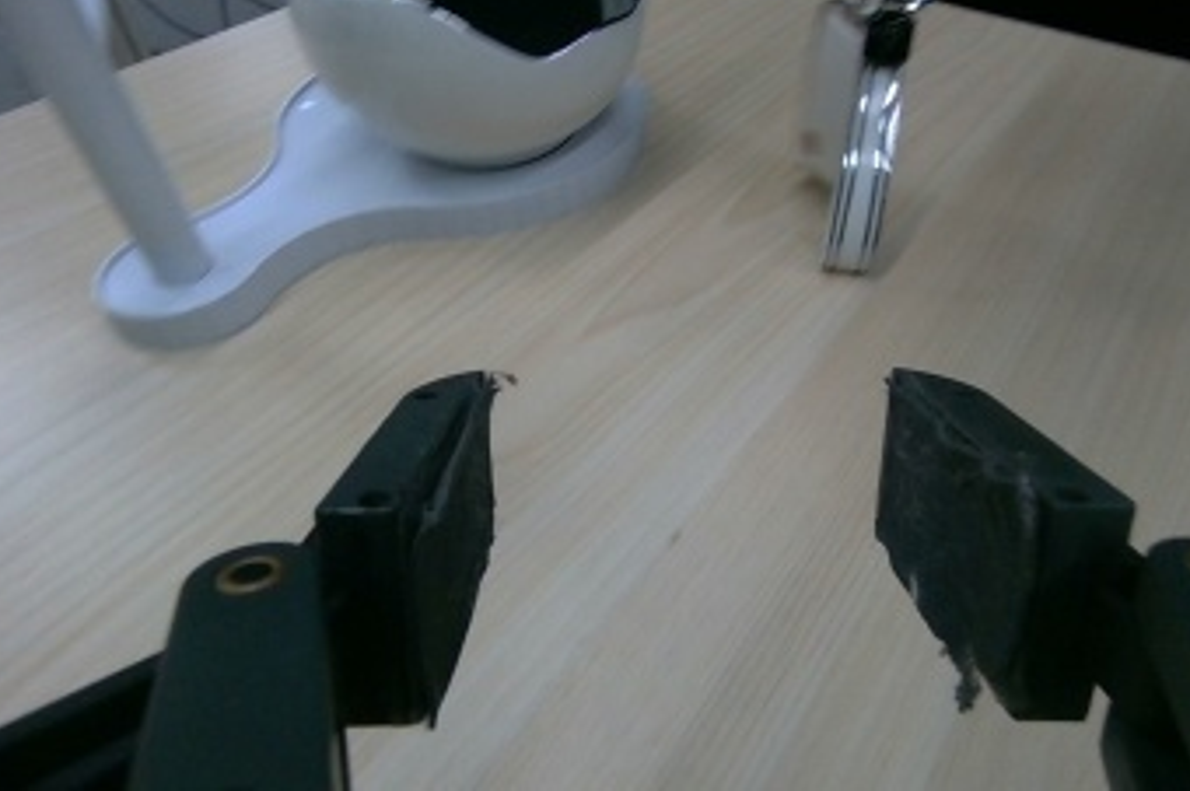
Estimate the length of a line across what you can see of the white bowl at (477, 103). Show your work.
Real span ≈ 11.7 cm
Edges: (309, 57), (631, 57)
Span in pixels = 631 - 309 = 322 px
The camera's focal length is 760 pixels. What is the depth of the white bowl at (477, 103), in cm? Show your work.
Depth = focal length × real span / span in pixels = 760 × 11.7 / 322 = 27.6 cm
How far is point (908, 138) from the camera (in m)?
0.356
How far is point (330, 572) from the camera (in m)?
0.070
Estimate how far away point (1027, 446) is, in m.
0.079
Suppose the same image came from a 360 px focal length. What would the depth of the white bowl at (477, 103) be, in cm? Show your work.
Depth = focal length × real span / span in pixels = 360 × 11.7 / 322 = 13.1 cm
